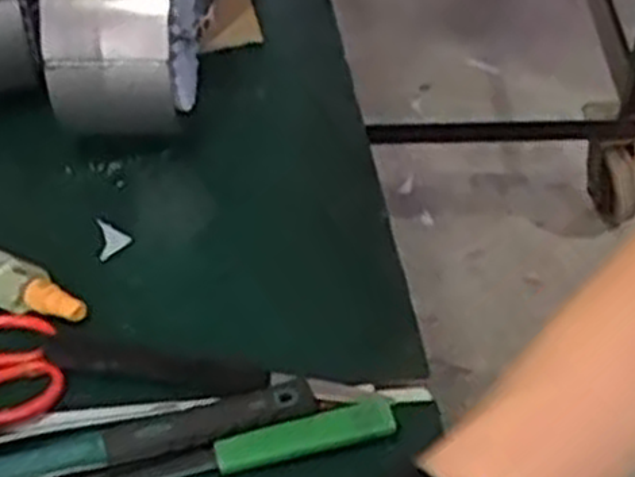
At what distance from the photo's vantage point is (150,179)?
88.7 centimetres

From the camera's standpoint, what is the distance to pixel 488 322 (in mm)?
1723

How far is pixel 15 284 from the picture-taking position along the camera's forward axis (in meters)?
0.755

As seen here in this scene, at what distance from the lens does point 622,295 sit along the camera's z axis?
412 millimetres

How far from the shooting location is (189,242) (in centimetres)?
82.3

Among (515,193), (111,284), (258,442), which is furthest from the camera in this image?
(515,193)

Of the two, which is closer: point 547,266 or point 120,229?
point 120,229

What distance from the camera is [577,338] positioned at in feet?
1.351

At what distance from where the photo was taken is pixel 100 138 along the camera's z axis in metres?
0.910

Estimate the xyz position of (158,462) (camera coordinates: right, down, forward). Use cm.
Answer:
(-10.0, 14.2, 65.8)

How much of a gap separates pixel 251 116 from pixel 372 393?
1.068 feet

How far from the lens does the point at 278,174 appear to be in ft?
2.913

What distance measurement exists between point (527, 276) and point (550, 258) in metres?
0.053

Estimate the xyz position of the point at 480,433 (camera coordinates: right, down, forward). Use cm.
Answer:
(6.3, 7.5, 40.7)

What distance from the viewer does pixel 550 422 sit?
1.336 ft

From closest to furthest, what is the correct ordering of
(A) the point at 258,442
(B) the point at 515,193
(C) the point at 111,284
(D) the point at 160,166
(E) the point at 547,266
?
1. (A) the point at 258,442
2. (C) the point at 111,284
3. (D) the point at 160,166
4. (E) the point at 547,266
5. (B) the point at 515,193

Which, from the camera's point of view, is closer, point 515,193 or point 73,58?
point 73,58

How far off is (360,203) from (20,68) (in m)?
0.337

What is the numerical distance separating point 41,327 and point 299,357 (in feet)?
0.603

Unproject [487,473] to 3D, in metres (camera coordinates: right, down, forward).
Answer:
(0.066, 0.091, 0.405)

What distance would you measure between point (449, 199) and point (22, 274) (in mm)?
1275

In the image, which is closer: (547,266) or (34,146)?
(34,146)

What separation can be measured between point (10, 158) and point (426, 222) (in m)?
1.133
